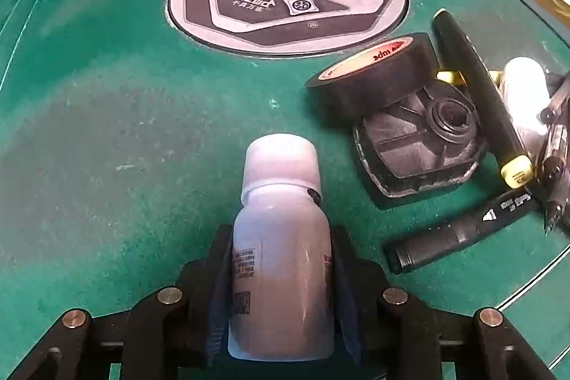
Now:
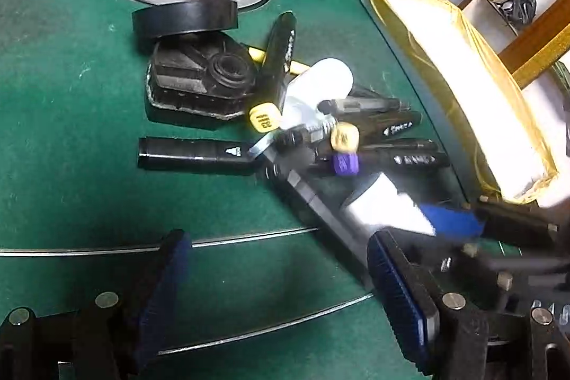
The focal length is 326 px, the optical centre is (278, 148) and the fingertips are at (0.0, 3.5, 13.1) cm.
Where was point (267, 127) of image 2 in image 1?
[523, 182]
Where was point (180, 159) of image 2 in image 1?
[443, 251]
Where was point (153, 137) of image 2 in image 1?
[404, 236]
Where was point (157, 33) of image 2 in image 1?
[369, 107]
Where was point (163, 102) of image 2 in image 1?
[400, 190]
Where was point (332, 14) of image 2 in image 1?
out of view
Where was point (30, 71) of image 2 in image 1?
[204, 198]
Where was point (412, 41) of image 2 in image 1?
out of view
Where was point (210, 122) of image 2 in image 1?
[448, 188]
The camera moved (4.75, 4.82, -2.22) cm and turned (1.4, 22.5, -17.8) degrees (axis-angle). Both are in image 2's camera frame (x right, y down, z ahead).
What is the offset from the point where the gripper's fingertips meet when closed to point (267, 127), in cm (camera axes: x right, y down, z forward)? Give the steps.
Same point in image 1: (523, 182)
Lens distortion: too large to triangulate
Depth: about 15.2 cm
Right of the camera = (x - centre x) * depth / focal length = (267 - 278) * 15.2 / 326 = -0.5 cm
Down from the camera = (y - centre y) * depth / focal length = (127 - 148) * 15.2 / 326 = -1.0 cm
From the fingertips = (right, down, depth) - fingertips = (-0.5, -1.0, 15.2) - (0.0, 3.5, 13.1) = (-0.5, -4.5, 2.1) cm
Would closing now pinch that exact spot? no
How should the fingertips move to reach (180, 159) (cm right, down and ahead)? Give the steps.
Same point in image 1: (443, 251)
Lens distortion: too large to triangulate
Depth: about 14.8 cm
Right of the camera: about -4.6 cm
Down from the camera: about 0.5 cm
From the fingertips = (right, down, depth) - fingertips = (-4.6, 0.5, 14.8) - (0.0, 3.5, 13.1) = (-4.6, -3.0, 1.7) cm
Would closing now pinch that exact spot? no
